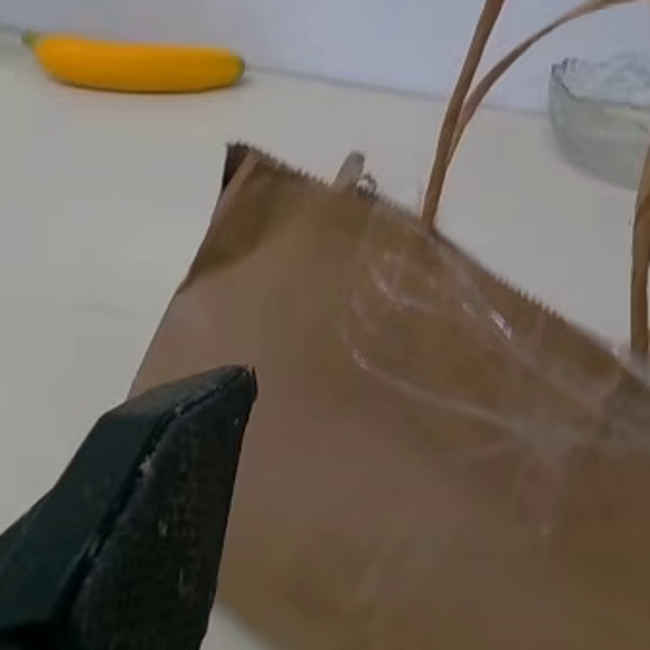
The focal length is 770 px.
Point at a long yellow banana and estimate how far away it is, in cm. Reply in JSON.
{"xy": [83, 62], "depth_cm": 59.2}
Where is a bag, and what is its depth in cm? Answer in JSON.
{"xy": [542, 564], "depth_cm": 19.1}
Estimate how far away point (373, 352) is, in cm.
21.1
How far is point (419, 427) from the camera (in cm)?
20.5
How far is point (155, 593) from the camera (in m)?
0.07
